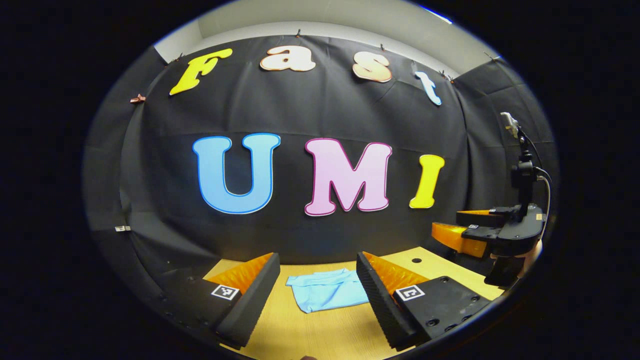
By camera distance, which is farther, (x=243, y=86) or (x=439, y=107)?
(x=439, y=107)

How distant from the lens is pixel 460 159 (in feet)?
2.294

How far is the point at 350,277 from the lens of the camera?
1.848 ft

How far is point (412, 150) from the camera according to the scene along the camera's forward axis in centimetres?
62.9

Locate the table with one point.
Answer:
(320,335)

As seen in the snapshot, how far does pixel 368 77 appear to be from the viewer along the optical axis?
565 mm

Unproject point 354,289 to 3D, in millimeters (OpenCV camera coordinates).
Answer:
(112, 437, 459)

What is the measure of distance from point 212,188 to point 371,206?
60.9cm

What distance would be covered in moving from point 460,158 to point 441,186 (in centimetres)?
28.2

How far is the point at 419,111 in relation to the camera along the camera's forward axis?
24.42 inches

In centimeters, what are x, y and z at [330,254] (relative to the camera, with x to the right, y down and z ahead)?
(3.3, 35.5, 65.6)

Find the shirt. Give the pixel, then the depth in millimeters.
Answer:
(328, 291), 459 millimeters

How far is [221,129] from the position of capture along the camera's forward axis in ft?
1.521

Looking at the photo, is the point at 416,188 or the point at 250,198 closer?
the point at 250,198

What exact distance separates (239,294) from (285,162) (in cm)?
50.3

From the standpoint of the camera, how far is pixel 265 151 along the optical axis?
50.9cm

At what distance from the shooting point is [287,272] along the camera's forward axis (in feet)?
1.949

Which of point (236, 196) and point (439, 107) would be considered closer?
point (236, 196)

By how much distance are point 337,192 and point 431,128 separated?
0.618 meters
